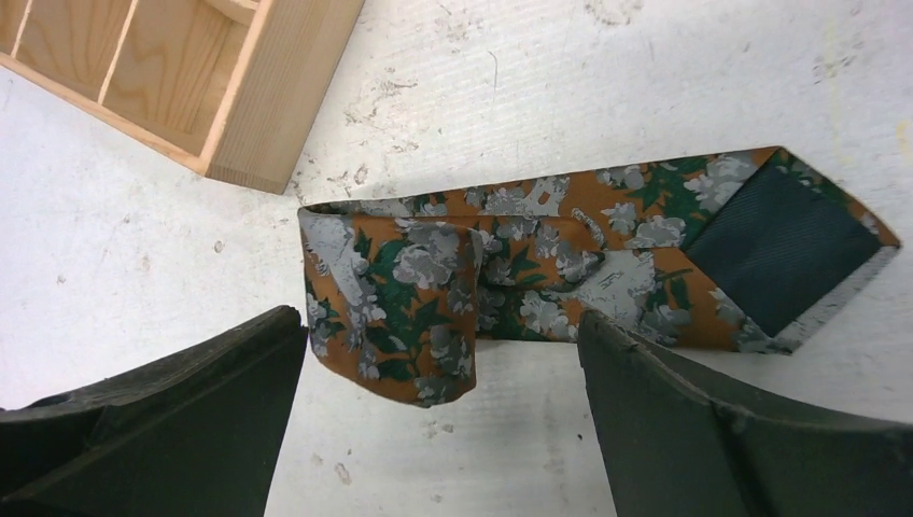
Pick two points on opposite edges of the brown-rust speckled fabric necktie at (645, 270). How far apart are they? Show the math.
Actual span ≈ 22.0 cm
Edge pixels: (308, 313), (895, 239)
Span in the image = √((895 − 308)² + (313 − 239)²) = 592 px
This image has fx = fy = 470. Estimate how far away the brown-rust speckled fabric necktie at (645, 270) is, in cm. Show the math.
Depth = focal length × actual span ÷ span in the image = 470 × 22.0 ÷ 592 = 17.5 cm
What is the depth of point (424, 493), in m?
0.225
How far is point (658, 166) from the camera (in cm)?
18.9
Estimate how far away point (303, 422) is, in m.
0.248
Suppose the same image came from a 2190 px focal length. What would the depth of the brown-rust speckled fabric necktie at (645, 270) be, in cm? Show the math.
Depth = focal length × actual span ÷ span in the image = 2190 × 22.0 ÷ 592 = 81.4 cm
